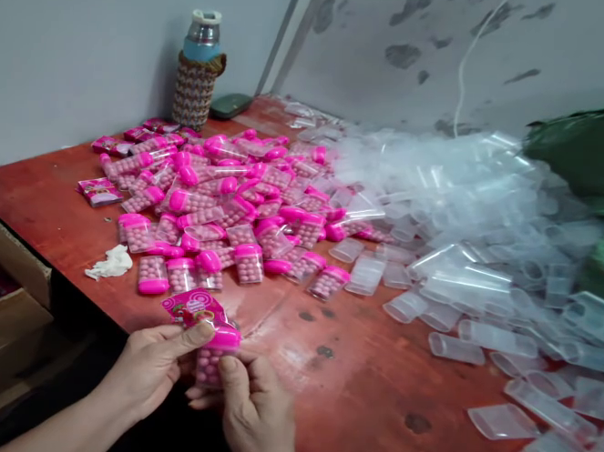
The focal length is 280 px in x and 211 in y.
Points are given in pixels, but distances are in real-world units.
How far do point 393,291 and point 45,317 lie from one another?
1.690 feet

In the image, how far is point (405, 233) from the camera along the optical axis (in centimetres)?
56.4

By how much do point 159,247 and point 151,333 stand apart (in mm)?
176

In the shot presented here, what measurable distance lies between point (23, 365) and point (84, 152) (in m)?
0.57

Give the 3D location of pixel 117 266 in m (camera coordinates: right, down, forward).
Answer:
(-0.223, 0.064, 0.307)

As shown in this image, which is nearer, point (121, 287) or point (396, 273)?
point (121, 287)

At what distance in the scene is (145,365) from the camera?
0.18m

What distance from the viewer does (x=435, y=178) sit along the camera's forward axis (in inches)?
23.42

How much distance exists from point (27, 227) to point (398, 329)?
0.55 m

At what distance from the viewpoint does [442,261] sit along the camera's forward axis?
1.823ft

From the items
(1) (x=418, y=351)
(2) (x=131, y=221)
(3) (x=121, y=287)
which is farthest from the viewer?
(1) (x=418, y=351)

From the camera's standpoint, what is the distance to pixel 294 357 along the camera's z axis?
0.34m

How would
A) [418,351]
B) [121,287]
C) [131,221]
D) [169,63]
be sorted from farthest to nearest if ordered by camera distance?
[169,63], [418,351], [131,221], [121,287]

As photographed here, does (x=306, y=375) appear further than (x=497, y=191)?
No

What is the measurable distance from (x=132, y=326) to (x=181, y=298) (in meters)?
0.10

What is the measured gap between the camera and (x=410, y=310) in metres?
0.46

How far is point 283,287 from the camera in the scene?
0.42 meters

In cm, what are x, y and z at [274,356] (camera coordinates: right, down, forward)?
(-2.5, 20.1, 32.4)

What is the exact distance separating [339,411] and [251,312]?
160 millimetres

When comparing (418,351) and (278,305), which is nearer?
(278,305)

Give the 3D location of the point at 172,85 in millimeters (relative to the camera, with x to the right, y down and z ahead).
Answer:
(-262, -394, 598)

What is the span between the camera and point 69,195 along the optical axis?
1.231 feet

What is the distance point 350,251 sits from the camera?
20.53 inches
